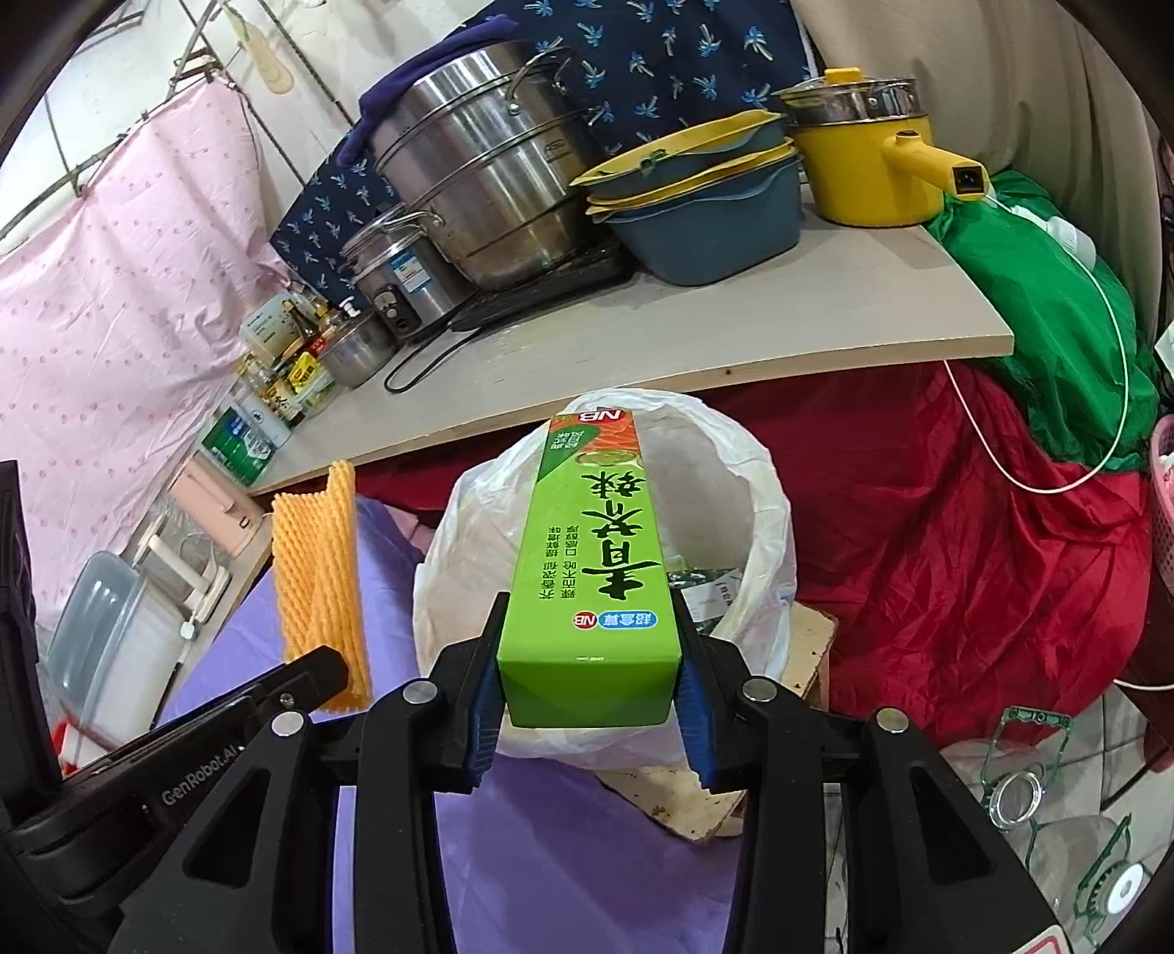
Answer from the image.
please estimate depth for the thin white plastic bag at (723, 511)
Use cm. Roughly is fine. 34 centimeters.
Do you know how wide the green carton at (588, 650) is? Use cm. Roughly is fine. 4 centimeters.
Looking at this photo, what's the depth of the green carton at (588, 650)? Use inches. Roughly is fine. 4 inches.
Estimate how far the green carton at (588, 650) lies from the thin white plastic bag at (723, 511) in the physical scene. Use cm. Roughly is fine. 27 centimeters.
